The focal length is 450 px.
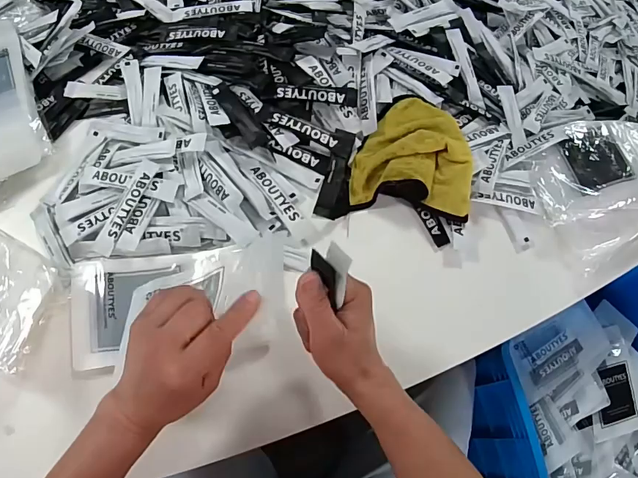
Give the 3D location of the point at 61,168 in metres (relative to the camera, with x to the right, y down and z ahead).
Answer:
(-0.324, -0.102, 0.509)

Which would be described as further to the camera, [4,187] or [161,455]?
[4,187]

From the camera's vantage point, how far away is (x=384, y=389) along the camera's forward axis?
349 millimetres

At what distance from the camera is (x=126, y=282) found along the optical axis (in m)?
0.444

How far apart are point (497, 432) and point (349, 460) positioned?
10.47 inches

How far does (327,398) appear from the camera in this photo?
432 millimetres

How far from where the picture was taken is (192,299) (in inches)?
12.33

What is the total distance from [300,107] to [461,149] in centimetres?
20.5

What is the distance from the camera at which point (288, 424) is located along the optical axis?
0.419 metres

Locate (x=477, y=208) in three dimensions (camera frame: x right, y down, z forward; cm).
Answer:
(20.1, -4.3, 54.3)

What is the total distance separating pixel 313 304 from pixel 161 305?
0.358ft

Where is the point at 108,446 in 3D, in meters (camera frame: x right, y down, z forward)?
(-0.150, 0.150, 0.275)

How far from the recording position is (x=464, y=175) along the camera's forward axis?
514 millimetres

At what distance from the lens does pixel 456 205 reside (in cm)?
50.2

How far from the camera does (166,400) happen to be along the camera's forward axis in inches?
10.92

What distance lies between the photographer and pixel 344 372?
1.110ft

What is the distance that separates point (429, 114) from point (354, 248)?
20.6cm

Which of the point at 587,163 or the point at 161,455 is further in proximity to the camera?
the point at 587,163

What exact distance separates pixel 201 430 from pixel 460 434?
15.23 inches

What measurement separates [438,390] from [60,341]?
19.34 inches
